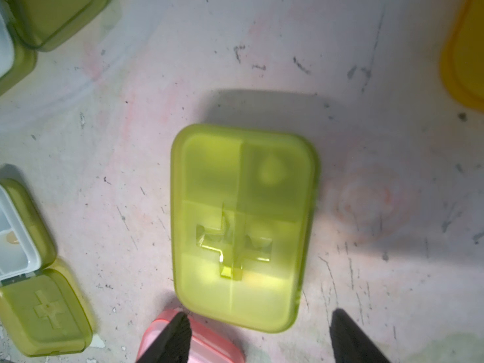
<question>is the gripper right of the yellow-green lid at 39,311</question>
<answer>yes</answer>
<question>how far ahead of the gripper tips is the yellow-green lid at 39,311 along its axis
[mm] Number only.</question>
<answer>67</answer>
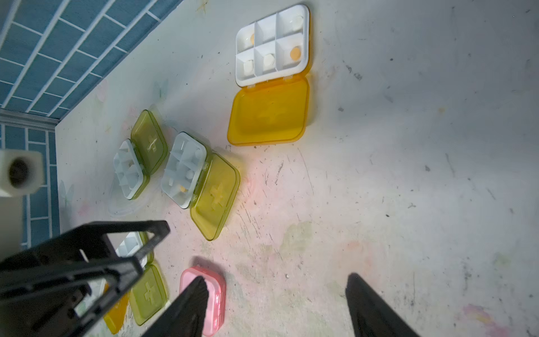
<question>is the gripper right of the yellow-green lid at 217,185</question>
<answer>yes</answer>
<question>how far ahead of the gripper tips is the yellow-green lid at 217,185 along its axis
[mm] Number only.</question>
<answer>166</answer>
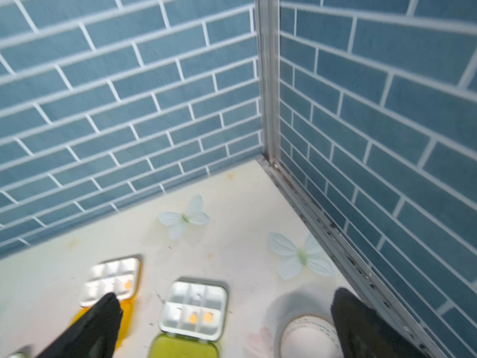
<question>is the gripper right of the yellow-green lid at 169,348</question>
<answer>yes</answer>
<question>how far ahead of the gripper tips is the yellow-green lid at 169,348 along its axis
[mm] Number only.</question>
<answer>109</answer>
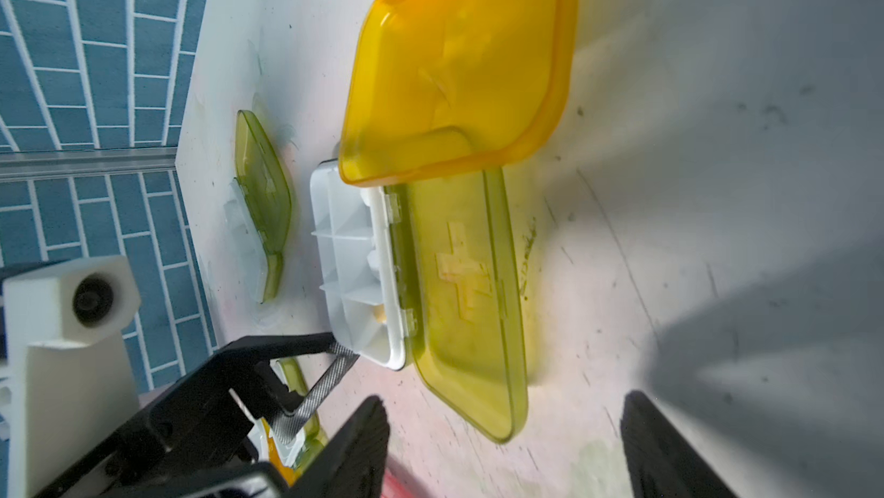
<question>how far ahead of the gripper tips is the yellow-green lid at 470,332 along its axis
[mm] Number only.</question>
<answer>35</answer>
